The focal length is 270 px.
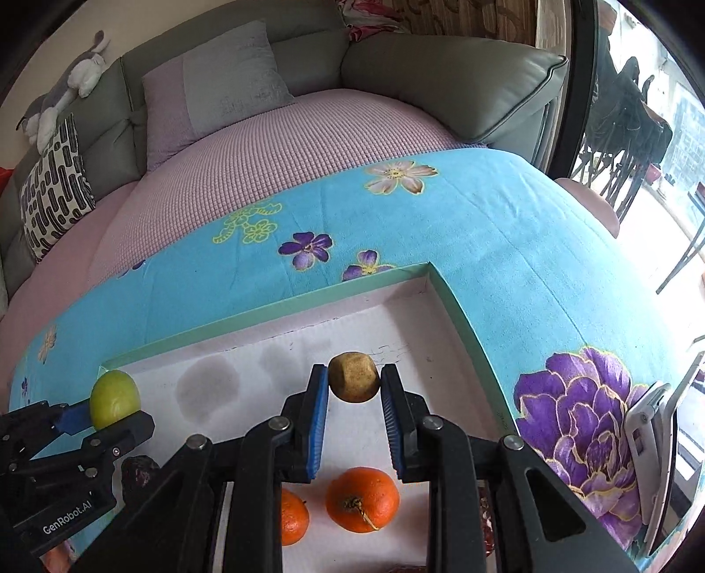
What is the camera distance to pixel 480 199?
234 millimetres

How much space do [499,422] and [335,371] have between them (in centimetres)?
9.3

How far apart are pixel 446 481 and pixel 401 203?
240mm

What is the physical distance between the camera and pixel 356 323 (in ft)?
0.600

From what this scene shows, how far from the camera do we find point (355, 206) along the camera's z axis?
9.91 inches

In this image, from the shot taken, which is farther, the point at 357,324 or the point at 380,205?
the point at 380,205

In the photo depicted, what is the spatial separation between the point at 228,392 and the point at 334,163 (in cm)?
30.3

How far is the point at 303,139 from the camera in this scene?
353 mm

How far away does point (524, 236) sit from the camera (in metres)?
0.200

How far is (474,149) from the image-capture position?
0.987 feet

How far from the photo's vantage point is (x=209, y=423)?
0.155 metres

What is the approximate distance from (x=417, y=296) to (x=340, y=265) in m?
0.067

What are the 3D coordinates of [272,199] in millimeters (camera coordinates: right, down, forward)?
(-91, -119, 284)

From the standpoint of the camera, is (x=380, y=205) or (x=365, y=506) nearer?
(x=365, y=506)

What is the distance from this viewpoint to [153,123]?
43.1cm

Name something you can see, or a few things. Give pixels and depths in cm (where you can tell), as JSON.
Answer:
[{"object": "small brown fruit", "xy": [354, 376], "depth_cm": 11.0}, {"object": "metal stand", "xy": [657, 432]}, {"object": "oranges", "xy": [362, 498], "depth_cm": 9.8}]

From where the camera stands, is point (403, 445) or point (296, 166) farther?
point (296, 166)

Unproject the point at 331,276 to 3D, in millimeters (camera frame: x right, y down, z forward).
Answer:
(-16, -21, 210)
